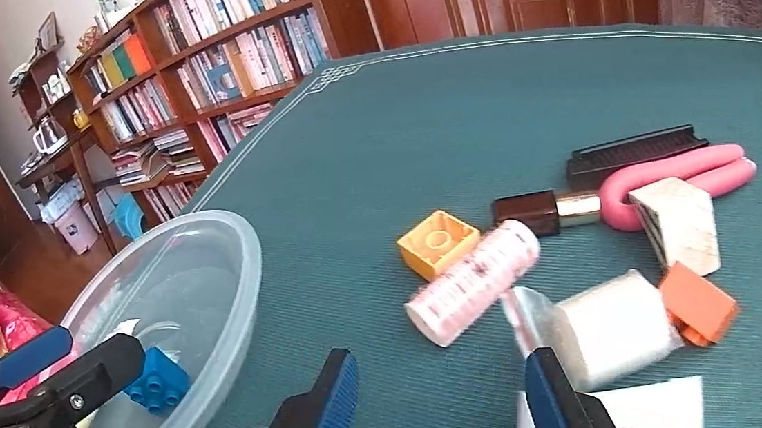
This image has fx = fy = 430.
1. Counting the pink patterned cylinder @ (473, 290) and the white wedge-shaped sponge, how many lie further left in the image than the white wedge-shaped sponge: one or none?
One.
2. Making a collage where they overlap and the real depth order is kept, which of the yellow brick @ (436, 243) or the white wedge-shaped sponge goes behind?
The yellow brick.
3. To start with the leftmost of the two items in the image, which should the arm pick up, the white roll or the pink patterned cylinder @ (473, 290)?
The pink patterned cylinder.
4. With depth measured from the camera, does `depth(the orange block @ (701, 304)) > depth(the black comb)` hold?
No.
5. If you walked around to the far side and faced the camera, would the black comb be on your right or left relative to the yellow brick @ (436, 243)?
Left.
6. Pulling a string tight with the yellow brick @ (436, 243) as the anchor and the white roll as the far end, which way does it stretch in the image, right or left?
Right.
